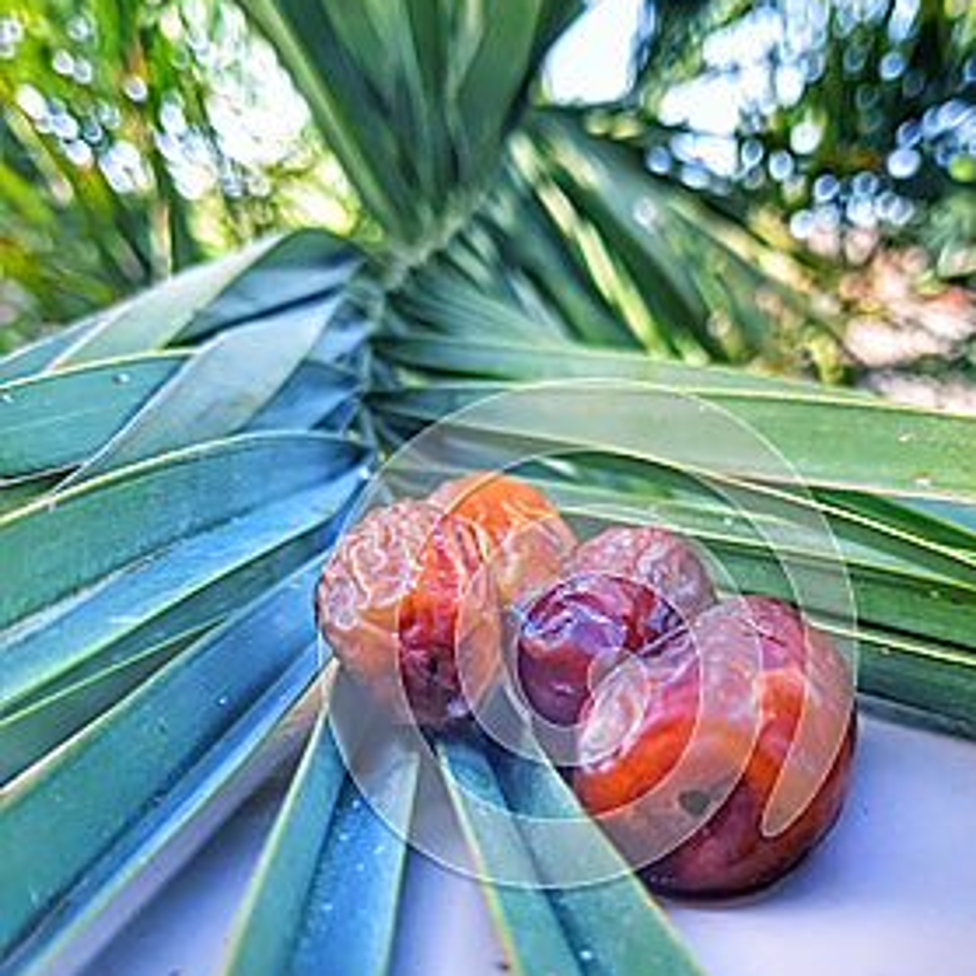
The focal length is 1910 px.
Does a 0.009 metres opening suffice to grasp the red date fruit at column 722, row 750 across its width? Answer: no
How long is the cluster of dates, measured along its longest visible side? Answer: roughly 0.044 metres
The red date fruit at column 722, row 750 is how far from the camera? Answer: roughly 0.139 metres
